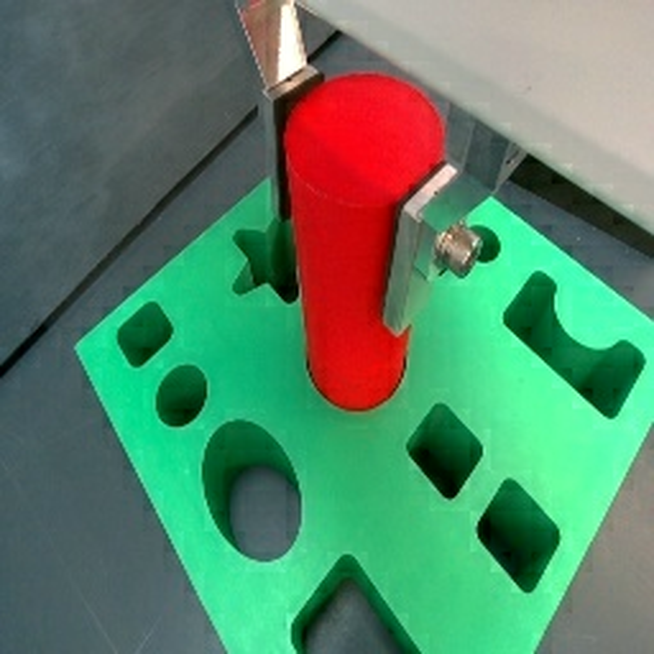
Prompt: Between the point at (647, 200) and the point at (448, 320), which is nearer the lens?
Response: point at (647, 200)

Prompt: Where in the image do you see a green board, and how far from the camera (in mm)?
Response: (371, 514), 175 mm

Prompt: the depth at the point at (111, 611)? Measure in mm.
Response: 211

